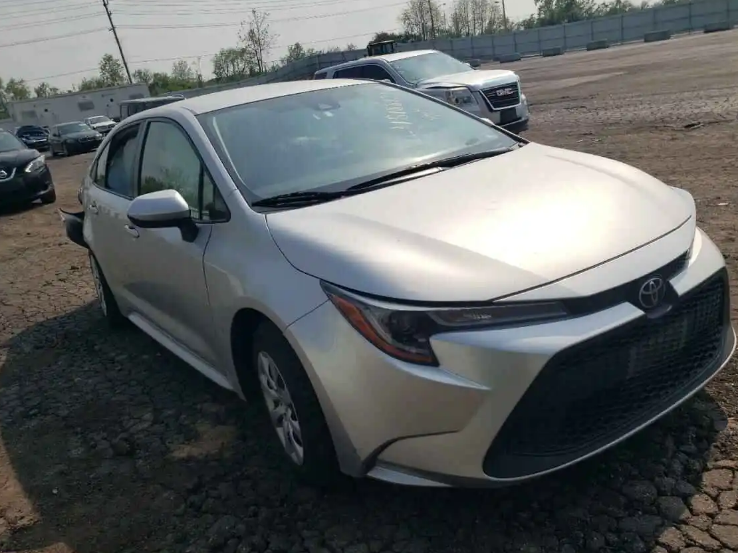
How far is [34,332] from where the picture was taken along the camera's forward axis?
569cm

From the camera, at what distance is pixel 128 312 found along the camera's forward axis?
478 cm

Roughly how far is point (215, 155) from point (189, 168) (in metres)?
0.25

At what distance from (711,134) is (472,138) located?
6.73 metres

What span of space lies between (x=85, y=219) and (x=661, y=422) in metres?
4.17

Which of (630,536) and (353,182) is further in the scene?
(353,182)

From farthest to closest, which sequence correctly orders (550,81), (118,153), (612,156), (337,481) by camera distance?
(550,81)
(612,156)
(118,153)
(337,481)

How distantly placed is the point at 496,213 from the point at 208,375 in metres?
1.74

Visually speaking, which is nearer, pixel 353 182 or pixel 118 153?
pixel 353 182

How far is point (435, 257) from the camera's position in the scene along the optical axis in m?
2.43

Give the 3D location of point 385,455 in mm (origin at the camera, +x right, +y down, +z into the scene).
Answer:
(60, 635, 2435)

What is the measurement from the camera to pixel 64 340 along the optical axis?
5.39 metres

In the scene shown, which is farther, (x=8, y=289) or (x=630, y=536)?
(x=8, y=289)

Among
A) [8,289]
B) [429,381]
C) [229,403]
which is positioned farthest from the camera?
[8,289]

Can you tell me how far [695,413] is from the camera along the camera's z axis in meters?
3.03

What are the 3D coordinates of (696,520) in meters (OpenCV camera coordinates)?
(1.14, 0.86, 2.43)

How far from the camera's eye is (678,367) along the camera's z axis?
2566 mm

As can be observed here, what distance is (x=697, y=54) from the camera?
935 inches

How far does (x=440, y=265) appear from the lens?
2.39 m

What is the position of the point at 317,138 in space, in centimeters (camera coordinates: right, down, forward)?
(-26, -70, 353)

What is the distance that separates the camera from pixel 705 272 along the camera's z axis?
2.62m

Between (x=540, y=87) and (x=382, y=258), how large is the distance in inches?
866

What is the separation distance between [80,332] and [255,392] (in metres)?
2.96
